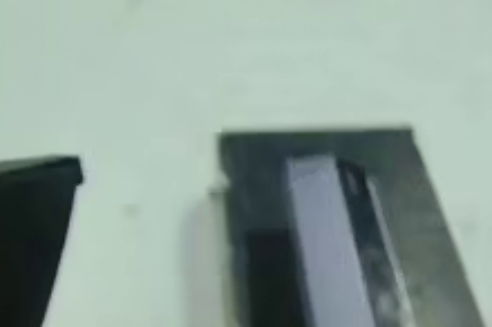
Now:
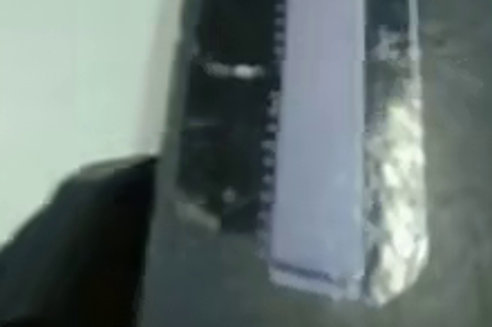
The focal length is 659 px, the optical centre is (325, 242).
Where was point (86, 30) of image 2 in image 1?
[175, 278]
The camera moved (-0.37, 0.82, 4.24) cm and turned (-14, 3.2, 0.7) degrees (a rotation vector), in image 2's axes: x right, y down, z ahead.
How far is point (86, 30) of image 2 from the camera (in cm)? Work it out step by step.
In image 1: (175, 278)
Lens distortion: small
Without the rotation = (175, 278) rotated by (14, -3.2, -0.7) degrees = (132, 117)
Shift in y = 117 - 30 = 87 px
Pixels from centre = 117 - 242 = -125 px
Depth = (focal length · move down - pixels from centre · move ahead) / shift = (659 · 0.82 - (-125) · 4.24) / 87 = (540.38 - (-530)) / 87 = 1070.38 / 87 = 12.3 cm
